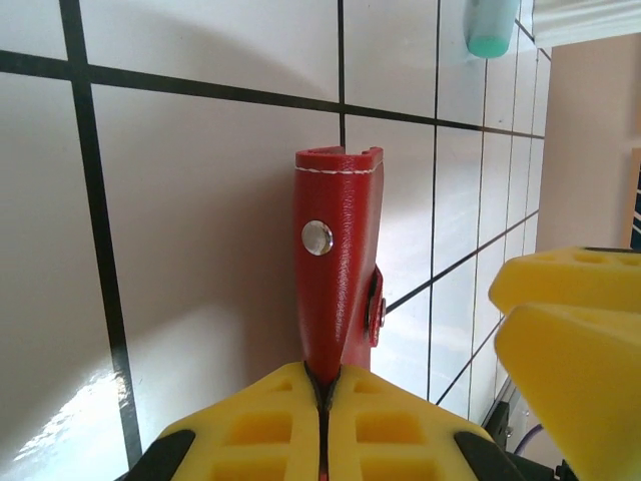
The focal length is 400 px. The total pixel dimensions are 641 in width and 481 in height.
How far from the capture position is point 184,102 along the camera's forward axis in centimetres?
10.5

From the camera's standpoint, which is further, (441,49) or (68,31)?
(441,49)

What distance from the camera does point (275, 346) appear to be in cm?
14.4

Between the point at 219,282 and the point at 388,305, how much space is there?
4.54 inches

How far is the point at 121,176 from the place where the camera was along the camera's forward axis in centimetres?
9.4

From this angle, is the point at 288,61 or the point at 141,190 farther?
the point at 288,61

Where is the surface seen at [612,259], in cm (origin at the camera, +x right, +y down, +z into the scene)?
(9.4, 0.5, 12.5)

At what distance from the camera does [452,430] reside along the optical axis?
64 millimetres

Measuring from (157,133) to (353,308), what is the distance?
65 mm

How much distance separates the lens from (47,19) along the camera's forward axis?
79mm

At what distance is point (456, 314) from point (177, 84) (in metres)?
0.267

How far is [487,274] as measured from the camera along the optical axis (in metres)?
0.368

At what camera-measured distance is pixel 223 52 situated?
11.3cm

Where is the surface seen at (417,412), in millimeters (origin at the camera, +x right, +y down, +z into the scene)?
(17, 30, 70)

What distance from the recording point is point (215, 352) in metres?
0.122

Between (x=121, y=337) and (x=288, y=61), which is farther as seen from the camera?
(x=288, y=61)

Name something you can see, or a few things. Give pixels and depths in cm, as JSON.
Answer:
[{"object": "card holder", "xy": [336, 271], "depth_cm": 7.9}]

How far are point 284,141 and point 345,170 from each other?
0.067 meters
